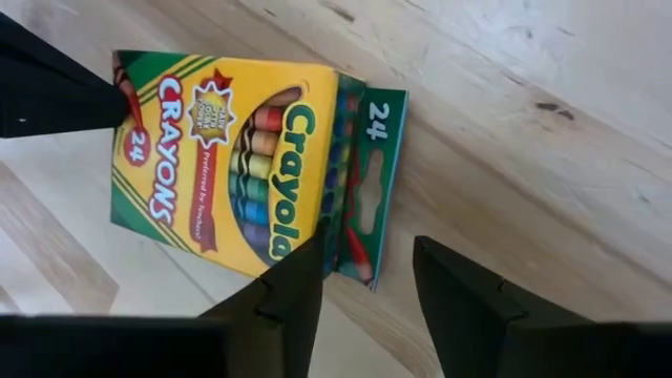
* **gripper-frame offset to the yellow-orange crayon box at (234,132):** 0.044 m left / 0.034 m up / 0.017 m forward
